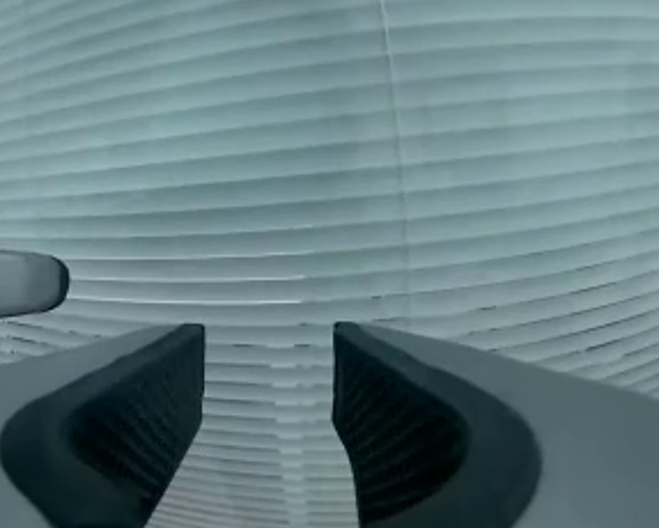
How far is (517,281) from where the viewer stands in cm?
31.1

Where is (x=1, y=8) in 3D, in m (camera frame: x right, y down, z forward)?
(-0.381, -0.270, 0.216)

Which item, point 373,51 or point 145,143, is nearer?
point 373,51

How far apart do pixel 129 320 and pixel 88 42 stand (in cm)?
29.3

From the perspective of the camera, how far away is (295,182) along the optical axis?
284mm

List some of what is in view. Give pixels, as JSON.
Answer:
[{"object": "slatted window blinds", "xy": [460, 150]}]

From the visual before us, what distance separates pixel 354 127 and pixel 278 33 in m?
0.103

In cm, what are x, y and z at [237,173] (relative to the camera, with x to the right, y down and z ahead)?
(-7.8, -7.6, 28.3)

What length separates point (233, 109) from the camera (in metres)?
0.262

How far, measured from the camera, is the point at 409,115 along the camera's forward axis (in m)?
0.262

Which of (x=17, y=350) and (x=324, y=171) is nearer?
(x=324, y=171)

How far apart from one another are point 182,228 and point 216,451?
27.1 cm

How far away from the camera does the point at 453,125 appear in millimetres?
263

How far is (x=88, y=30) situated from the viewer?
234 millimetres

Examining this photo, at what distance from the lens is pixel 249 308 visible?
32.8 centimetres

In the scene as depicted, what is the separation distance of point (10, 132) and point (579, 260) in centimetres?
60.5

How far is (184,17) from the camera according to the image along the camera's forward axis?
0.232 m
